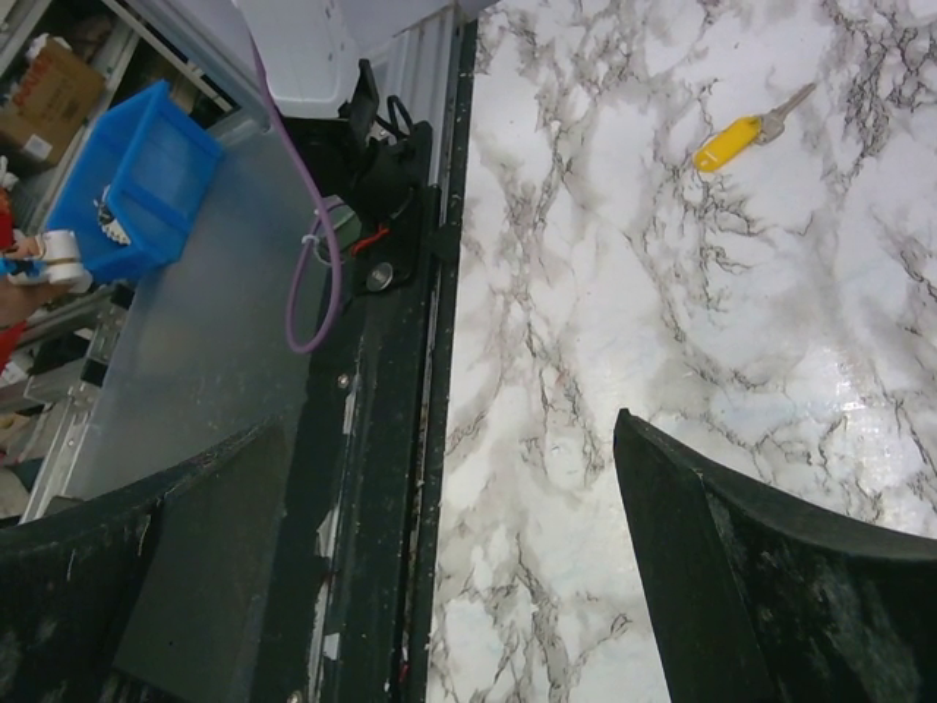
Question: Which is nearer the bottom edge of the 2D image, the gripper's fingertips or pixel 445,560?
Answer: Pixel 445,560 is nearer the bottom of the 2D image than the gripper's fingertips.

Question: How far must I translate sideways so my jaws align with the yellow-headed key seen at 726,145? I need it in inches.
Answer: Probably 7.3 in to the right.

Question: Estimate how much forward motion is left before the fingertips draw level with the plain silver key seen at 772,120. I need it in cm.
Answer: Approx. 28.8 cm.

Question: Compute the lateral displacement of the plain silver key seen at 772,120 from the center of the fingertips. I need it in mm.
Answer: I'd say 212 mm to the right.

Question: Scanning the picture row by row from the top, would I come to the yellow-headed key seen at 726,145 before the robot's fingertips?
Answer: Yes.

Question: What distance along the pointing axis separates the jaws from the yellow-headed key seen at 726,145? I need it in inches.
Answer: 11.1 in more.

